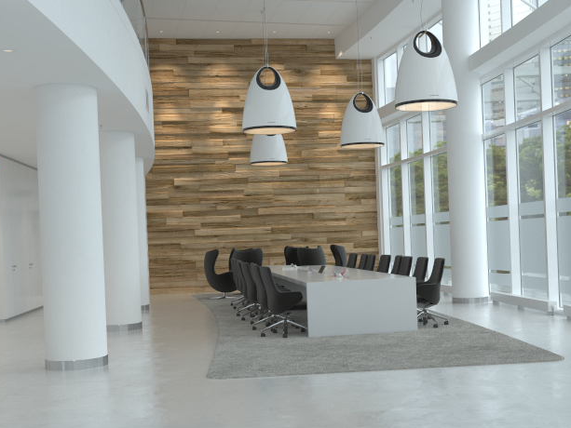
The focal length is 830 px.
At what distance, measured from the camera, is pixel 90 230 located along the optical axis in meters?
9.23

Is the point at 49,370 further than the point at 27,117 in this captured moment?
No

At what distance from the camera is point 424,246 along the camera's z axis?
19749mm

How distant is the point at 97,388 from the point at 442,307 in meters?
8.07

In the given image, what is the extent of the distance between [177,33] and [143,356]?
13.4 m

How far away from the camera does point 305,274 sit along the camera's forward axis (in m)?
13.5

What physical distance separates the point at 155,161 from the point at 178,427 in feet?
54.1

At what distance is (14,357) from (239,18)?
12.1 metres

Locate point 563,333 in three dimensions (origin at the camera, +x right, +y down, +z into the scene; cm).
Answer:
(350, 151, 1014)

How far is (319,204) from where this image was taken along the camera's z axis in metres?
22.4

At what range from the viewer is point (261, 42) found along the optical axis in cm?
2232

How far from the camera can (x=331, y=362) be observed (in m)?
8.63

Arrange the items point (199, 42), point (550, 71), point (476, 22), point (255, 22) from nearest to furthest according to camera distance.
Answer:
point (550, 71) → point (476, 22) → point (255, 22) → point (199, 42)

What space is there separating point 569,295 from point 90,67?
26.0ft

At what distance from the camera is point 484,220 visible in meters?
16.0

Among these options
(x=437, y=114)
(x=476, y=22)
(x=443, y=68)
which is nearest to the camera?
(x=443, y=68)

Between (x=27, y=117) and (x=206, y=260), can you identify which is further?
(x=206, y=260)

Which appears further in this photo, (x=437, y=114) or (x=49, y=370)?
(x=437, y=114)

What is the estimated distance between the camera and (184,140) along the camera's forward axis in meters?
22.1

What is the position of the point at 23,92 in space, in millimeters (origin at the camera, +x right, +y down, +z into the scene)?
(-2947, -1369, 9663)

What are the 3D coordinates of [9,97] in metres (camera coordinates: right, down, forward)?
(-3.19, -1.35, 9.94)

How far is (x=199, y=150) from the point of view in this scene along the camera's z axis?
72.5 ft

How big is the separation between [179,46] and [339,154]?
509cm
